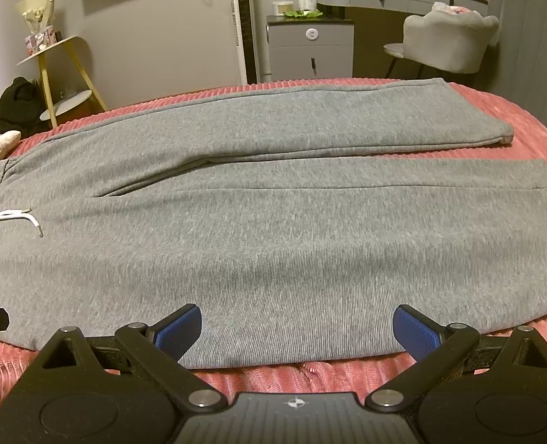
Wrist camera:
The segment joining the chair at (445, 40) and the grey cabinet at (310, 47) has a length of 70 cm.
Between the yellow side table at (71, 103) and the grey cabinet at (310, 47), the lens is nearest to the grey cabinet.
The pants at (293, 227) sits 29 cm from the camera.
When the chair at (445, 40) and the surface at (245, 206) are compared by camera distance, the farther is the chair at (445, 40).
Seen from the camera, the surface at (89, 196) lies at a depth of 36 cm.
The surface at (410, 212) has a depth from the camera of 29 cm.
